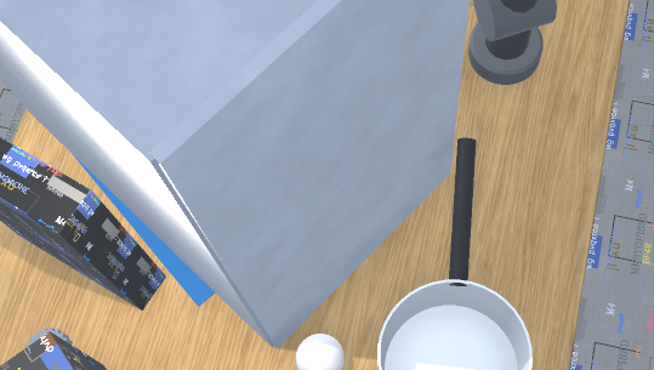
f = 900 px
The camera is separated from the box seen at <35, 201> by 87.5 cm.
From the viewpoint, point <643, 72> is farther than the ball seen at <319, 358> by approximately 84.7 cm.
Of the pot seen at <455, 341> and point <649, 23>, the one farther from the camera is point <649, 23>.
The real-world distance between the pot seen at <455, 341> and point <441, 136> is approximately 25.1 cm.
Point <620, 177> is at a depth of 178.8 cm.
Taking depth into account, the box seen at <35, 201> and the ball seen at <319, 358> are 35.8 cm apart.
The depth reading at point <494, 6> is 107.0 cm.
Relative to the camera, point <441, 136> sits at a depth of 101.7 cm.
